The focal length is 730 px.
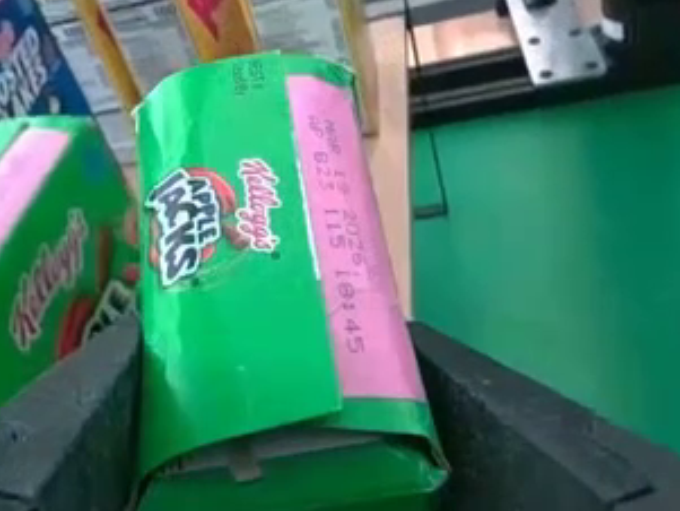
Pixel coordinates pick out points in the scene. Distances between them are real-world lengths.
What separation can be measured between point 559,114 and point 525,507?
0.530m

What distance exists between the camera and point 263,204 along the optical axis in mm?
99

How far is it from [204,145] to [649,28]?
514 mm

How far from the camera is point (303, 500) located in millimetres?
85

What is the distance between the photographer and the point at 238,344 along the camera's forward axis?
87 millimetres

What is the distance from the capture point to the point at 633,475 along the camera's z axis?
0.069 meters

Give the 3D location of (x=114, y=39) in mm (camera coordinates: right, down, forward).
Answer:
(-103, -98, 317)

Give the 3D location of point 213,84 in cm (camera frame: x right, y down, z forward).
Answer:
(-2.0, -2.7, 11.3)

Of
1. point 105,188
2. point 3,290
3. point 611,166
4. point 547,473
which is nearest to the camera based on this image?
point 547,473

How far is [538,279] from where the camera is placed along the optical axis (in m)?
0.457

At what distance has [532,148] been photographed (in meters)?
0.549

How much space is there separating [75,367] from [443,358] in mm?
45

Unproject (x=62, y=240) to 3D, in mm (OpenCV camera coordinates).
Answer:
(-57, -3, 143)

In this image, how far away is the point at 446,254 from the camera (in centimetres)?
48.9

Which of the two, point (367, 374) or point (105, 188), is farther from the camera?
point (105, 188)

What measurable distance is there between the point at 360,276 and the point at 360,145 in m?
0.027

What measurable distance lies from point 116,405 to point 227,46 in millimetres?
270

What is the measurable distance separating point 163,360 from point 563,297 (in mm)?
382

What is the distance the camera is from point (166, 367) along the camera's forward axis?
0.292 ft

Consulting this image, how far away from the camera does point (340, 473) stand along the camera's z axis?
0.086 meters

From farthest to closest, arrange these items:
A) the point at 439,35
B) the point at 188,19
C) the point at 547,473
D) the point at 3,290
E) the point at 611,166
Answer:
the point at 439,35 → the point at 611,166 → the point at 188,19 → the point at 3,290 → the point at 547,473

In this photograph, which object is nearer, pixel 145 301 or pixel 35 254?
pixel 145 301

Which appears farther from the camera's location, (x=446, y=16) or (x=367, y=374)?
(x=446, y=16)
